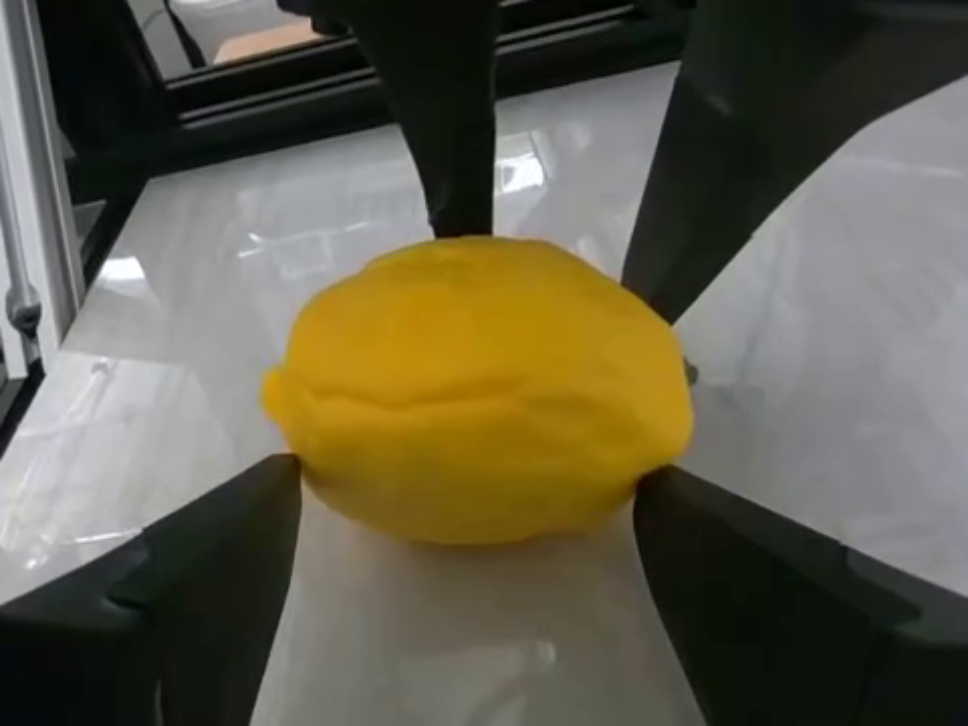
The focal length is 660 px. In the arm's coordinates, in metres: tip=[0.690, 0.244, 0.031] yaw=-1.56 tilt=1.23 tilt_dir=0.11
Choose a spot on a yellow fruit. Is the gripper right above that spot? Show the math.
Yellow fruit: at (476, 394)
Where the gripper would land: (472, 479)
Gap right in the image ≈ 0.007 m
Gap up in the image ≈ -0.010 m (measured in the arm's xy plane; from this camera angle, the point appears above the landing spot)
Image right, in the arm's axes = (cos(yaw), sin(yaw)) = (cos(-1.56), sin(-1.56)) = (0.011, -1.000)
Image up, in the arm's axes = (-sin(yaw), cos(yaw)) = (1.000, 0.011)
Move = gap right × image right + gap up × image up = 0.007 × (0.011, -1.000) + (-0.010) × (1.000, 0.011) = (-0.010, -0.007) m
Goal = tip + move = (0.690, 0.244) + (-0.010, -0.007) = (0.680, 0.237) m
Length of the move = √((-0.010)² + (-0.007)²) = 0.012 m
Lined up (within 0.02 m)? 0.012 < 0.02, so yes
